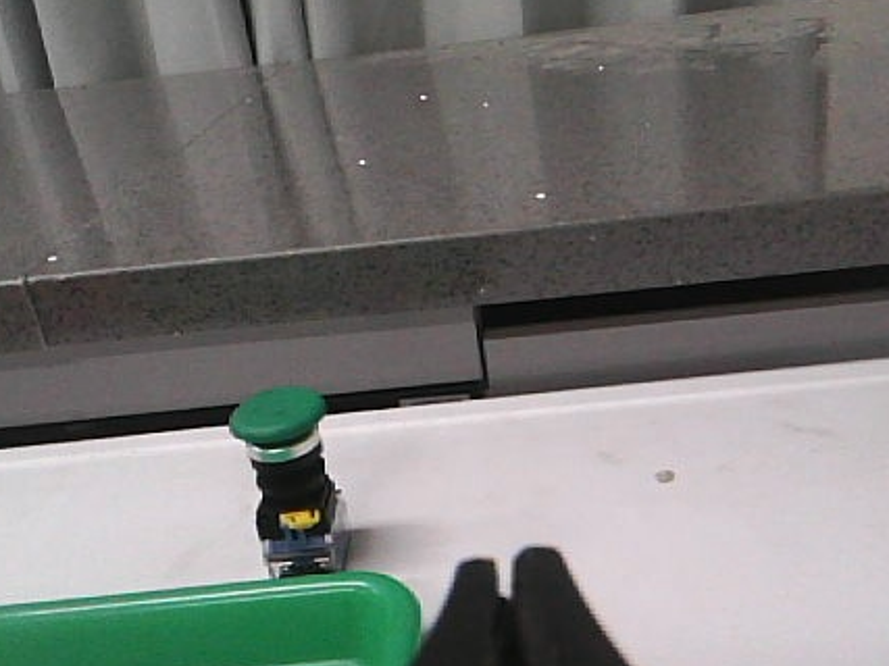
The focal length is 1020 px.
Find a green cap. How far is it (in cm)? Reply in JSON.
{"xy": [277, 417], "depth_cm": 40.4}
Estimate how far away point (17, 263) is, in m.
0.556
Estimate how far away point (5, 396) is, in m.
0.571
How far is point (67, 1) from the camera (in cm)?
104.4
